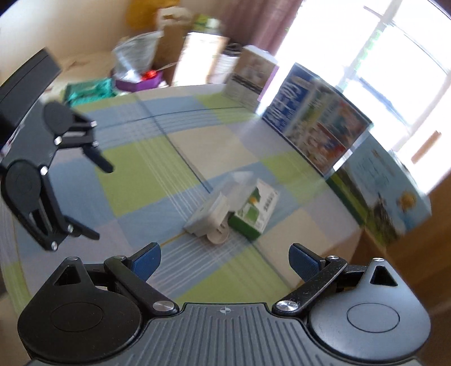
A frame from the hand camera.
the carton seen at 254,211 width, estimated - 0.05 metres.
the carton seen at 254,211 camera range - 0.33 metres.
depth at the night light seen at 209,216 - 0.27 metres.
